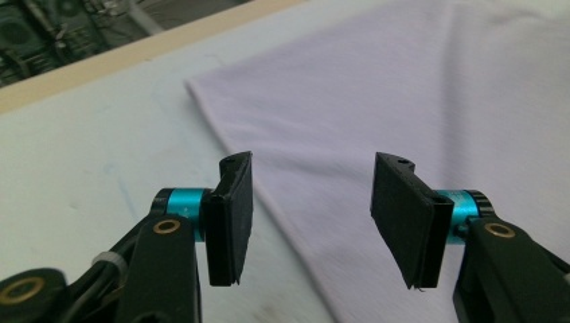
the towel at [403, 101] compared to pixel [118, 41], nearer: The towel at [403, 101].
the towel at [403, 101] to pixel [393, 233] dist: 7.3 inches.
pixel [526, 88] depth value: 9.8 inches.
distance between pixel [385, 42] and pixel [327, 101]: 4.3 inches.
